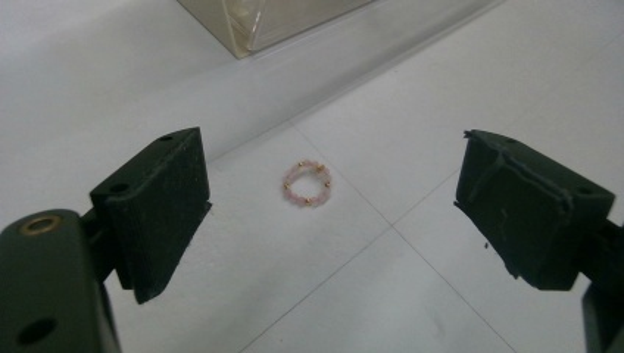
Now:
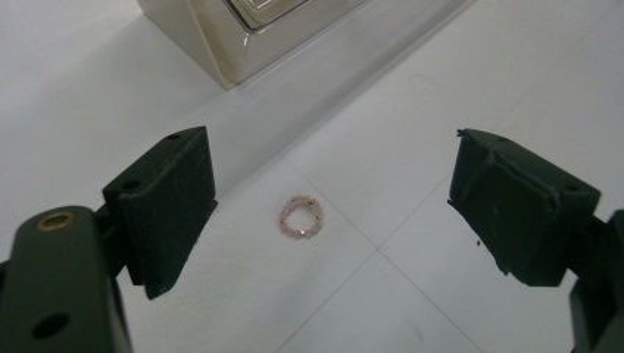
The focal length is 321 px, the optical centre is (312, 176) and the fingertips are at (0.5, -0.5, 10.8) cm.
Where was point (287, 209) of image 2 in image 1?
[292, 174]
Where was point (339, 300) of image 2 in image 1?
[345, 277]
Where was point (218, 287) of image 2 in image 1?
[204, 250]
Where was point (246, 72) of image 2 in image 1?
[260, 44]
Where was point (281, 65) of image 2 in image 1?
[297, 44]
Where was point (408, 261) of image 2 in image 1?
[426, 242]
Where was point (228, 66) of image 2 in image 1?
[243, 37]
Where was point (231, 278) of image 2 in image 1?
[221, 242]
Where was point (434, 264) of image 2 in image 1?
[456, 247]
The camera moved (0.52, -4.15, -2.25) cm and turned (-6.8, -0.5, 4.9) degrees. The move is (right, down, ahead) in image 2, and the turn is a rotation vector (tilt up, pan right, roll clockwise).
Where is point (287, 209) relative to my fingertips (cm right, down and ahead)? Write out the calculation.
In image 1: (292, 174)
Lens distortion: small
With the camera's turn undone = (292, 174) rotated by (6.8, 0.5, -4.9) degrees = (293, 137)
Disparity in y = 137 - 209 = -72 px
Pixels from centre = 137 - 176 = -39 px
Depth = (focal length * move down - pixels from centre * move ahead) / disparity = (321 * (-4.15) - (-39) * (-2.25)) / (-72) = (-1332.15 - 87.75) / (-72) = -1419.9 / (-72) = 19.7 cm
Right of the camera = (x - centre x) * depth / focal length = (287 - 312) * 19.7 / 321 = -1.5 cm
Down from the camera = (y - centre y) * depth / focal length = (209 - 176) * 19.7 / 321 = 2.0 cm
From the fingertips = (right, down, depth) - fingertips = (-1.5, 2.0, 19.7) - (0.5, -0.5, 10.8) = (-2.0, 2.5, 8.9) cm
Would the fingertips close on that exact spot? no
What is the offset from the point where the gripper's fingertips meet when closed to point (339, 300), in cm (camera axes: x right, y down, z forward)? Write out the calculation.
In image 1: (345, 277)
Lens distortion: small
With the camera's turn undone = (345, 277) rotated by (6.8, 0.5, -4.9) degrees = (354, 233)
Disparity in y = 233 - 300 = -67 px
Pixels from centre = 233 - 176 = 57 px
Depth = (focal length * move down - pixels from centre * move ahead) / disparity = (321 * (-4.15) - 57 * (-2.25)) / (-67) = (-1332.15 - (-128.25)) / (-67) = -1203.9 / (-67) = 18.0 cm
Right of the camera = (x - centre x) * depth / focal length = (339 - 312) * 18.0 / 321 = 1.5 cm
Down from the camera = (y - centre y) * depth / focal length = (300 - 176) * 18.0 / 321 = 7.0 cm
From the fingertips = (right, down, depth) - fingertips = (1.5, 7.0, 18.0) - (0.5, -0.5, 10.8) = (1.0, 7.5, 7.2) cm
Would the fingertips close on that exact spot? no
